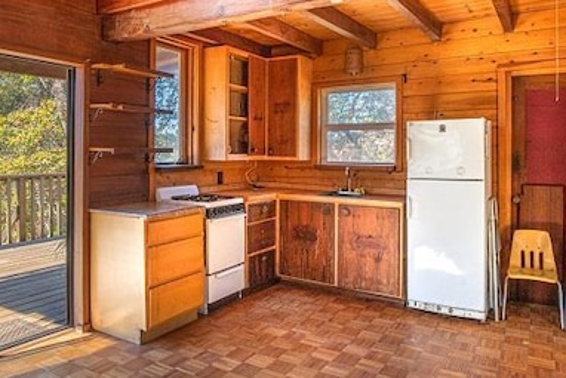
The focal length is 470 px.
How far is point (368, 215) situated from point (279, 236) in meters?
0.95

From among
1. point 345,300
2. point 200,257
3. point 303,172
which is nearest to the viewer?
point 200,257

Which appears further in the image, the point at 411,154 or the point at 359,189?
the point at 359,189

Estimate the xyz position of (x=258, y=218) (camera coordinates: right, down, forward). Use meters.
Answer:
(-0.23, 0.26, 4.41)

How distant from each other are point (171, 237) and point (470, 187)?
2282 millimetres

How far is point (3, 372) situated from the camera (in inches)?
109

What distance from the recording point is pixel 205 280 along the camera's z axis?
374 centimetres

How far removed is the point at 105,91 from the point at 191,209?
1.10 meters

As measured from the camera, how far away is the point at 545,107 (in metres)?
4.14

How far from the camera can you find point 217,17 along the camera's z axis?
283 cm

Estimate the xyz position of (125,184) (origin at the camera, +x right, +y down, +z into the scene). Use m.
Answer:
(-1.24, -0.04, 3.65)

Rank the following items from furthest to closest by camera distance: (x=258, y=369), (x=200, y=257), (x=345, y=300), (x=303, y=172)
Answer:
(x=303, y=172), (x=345, y=300), (x=200, y=257), (x=258, y=369)

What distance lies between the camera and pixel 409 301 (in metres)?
4.06

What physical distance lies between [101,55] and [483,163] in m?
3.01

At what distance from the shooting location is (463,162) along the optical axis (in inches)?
146

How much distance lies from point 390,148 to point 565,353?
2187 millimetres

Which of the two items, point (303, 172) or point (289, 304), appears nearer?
point (289, 304)

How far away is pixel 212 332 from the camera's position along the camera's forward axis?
136 inches

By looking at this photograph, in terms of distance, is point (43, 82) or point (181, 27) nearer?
point (181, 27)

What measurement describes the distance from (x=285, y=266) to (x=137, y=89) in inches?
86.1

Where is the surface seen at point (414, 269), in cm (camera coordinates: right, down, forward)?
(106, 64, 400)

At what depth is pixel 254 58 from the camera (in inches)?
189

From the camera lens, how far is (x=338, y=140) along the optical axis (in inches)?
197
